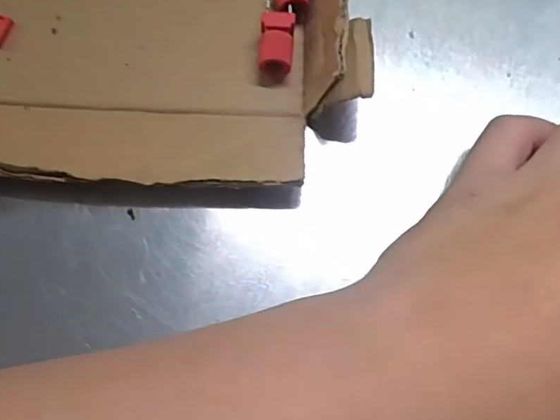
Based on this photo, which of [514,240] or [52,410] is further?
[52,410]

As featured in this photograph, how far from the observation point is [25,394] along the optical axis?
20.2cm

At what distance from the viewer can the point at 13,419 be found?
0.634 feet

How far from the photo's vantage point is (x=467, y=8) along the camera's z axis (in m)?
0.411

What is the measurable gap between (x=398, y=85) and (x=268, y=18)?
257 millimetres

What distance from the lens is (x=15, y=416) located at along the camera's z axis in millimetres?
195

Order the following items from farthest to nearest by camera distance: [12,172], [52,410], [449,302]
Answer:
[52,410] → [12,172] → [449,302]

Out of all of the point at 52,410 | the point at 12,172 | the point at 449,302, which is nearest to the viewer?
the point at 449,302

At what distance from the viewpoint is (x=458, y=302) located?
140mm

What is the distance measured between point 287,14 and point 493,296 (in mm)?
135

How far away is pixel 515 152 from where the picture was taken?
18.5 cm

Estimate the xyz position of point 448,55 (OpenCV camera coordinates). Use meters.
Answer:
(0.139, -0.127, 0.428)

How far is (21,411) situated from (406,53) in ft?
1.214

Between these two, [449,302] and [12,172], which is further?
[12,172]

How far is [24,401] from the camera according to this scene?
7.92 inches

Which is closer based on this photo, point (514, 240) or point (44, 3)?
point (514, 240)

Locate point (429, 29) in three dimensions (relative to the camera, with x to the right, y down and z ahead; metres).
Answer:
(0.120, -0.146, 0.419)

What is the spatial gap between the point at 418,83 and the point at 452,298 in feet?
1.111

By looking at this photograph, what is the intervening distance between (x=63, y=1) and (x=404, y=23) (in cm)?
27.7

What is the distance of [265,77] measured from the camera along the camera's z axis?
21.3 cm

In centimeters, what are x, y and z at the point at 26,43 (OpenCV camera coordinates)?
(-10.7, -7.0, 22.0)

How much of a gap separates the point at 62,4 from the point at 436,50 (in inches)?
11.89

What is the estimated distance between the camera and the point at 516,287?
0.138 meters
